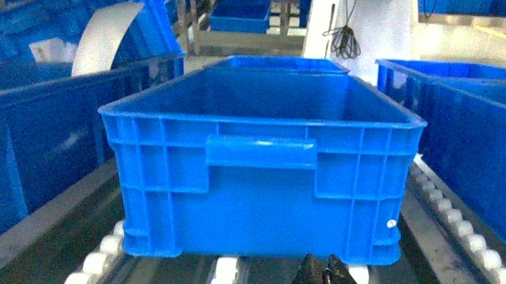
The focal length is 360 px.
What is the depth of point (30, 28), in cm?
74.4
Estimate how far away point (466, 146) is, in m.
0.58
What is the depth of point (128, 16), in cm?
67.0
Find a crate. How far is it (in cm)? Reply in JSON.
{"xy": [248, 162], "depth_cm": 33.8}
